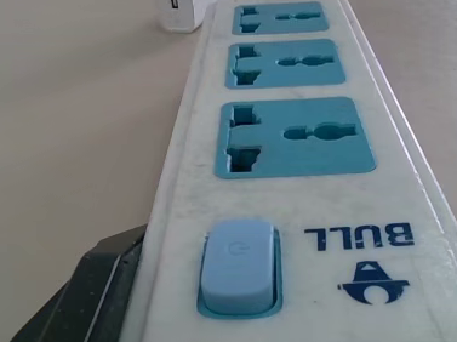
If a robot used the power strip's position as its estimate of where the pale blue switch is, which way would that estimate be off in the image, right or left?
right

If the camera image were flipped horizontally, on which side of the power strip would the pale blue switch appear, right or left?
right

